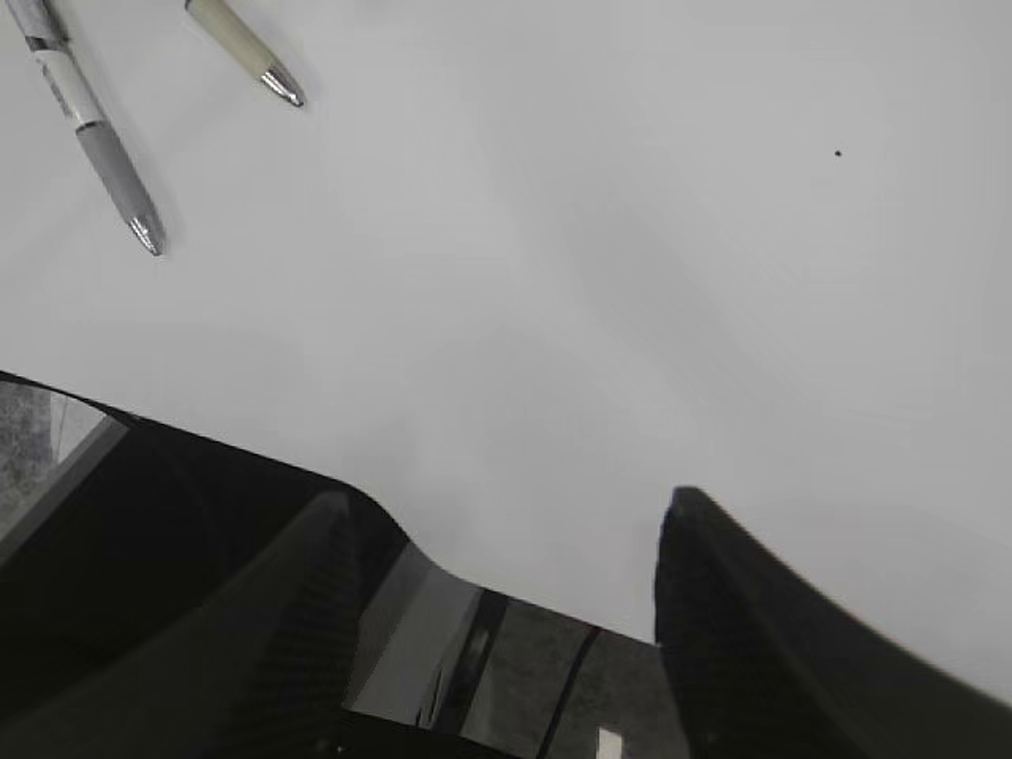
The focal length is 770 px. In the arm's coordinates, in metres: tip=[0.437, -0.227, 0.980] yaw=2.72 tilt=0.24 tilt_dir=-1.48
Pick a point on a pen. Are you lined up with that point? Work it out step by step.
Pen: at (282, 86)
Spot straight below the gripper: (550, 309)
Offset right in the picture ≈ -0.103 m
Offset up in the picture ≈ 0.084 m
Picture right, in the arm's axes = (cos(yaw), sin(yaw)) = (cos(2.72), sin(2.72)) = (-0.912, 0.409)
Picture up, in the arm's axes = (-sin(yaw), cos(yaw)) = (-0.409, -0.912)
Move = offset right * picture right + offset up * picture up = -0.103 * (-0.912, 0.409) + 0.084 * (-0.409, -0.912) = (0.060, -0.119) m
New position = tip + move = (0.437, -0.227) + (0.060, -0.119) = (0.497, -0.346) m
Distance to move = sqrt(0.060^2 + (-0.119)^2) = 0.133 m
Lined up (within 0.02 m)? 0.133 >= 0.02, so no
